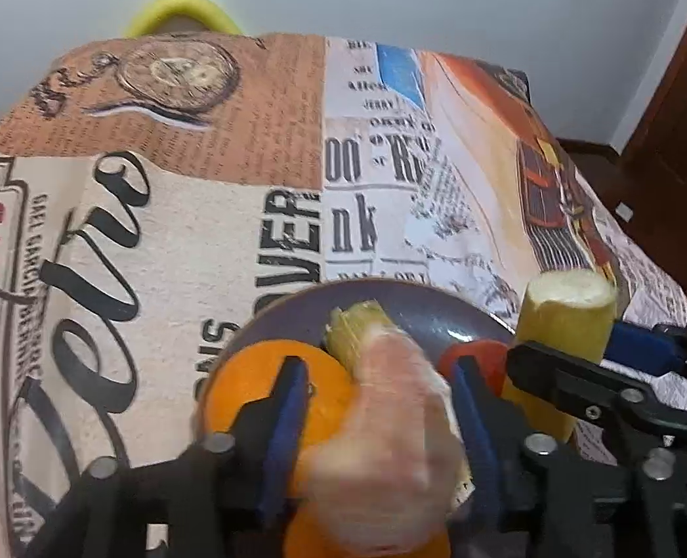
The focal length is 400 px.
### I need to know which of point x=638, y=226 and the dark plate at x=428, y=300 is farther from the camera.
point x=638, y=226

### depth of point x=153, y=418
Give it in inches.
approx. 6.9 inches

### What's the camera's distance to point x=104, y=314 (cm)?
approx. 20.1 centimeters

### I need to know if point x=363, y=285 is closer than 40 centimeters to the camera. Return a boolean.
true

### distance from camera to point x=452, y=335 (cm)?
approx. 22.4 centimeters

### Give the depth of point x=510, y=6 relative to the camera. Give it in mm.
approx. 1089 millimeters

